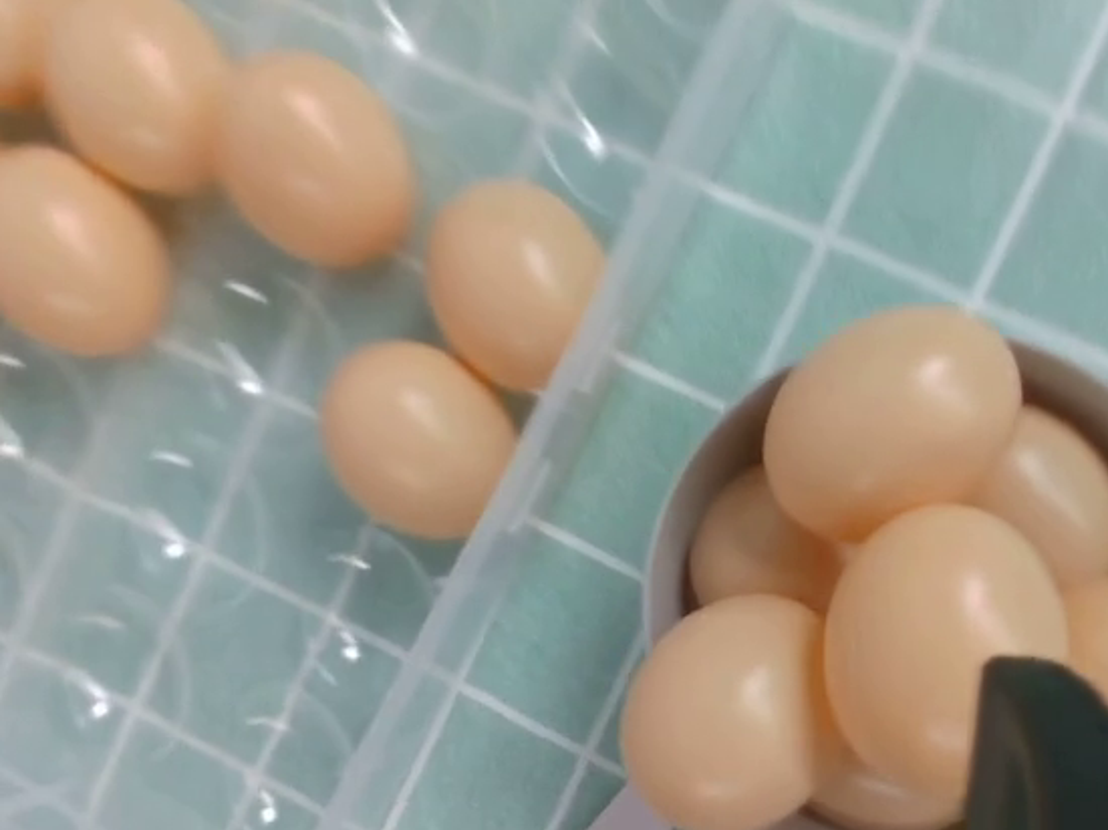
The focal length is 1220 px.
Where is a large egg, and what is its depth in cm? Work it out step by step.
Pixel: (947, 589)
Opposite edges: (855, 750), (1013, 531)
Apparent span = √((1013 − 855)² + (750 − 531)²) = 270 px
True span ≈ 4.7 cm
Distance from the camera = focal length × true span ÷ apparent span = 1220 × 4.7 ÷ 270 = 21.2 cm
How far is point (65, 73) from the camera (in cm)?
28.9
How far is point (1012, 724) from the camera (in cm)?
10.2
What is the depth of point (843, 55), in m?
0.300
